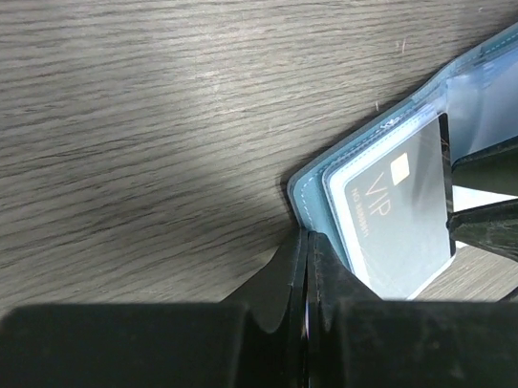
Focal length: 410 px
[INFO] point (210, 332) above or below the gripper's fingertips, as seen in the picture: below
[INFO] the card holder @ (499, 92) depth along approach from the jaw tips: 65mm
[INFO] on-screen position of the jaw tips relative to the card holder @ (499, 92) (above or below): below
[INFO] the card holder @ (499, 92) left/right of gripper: right
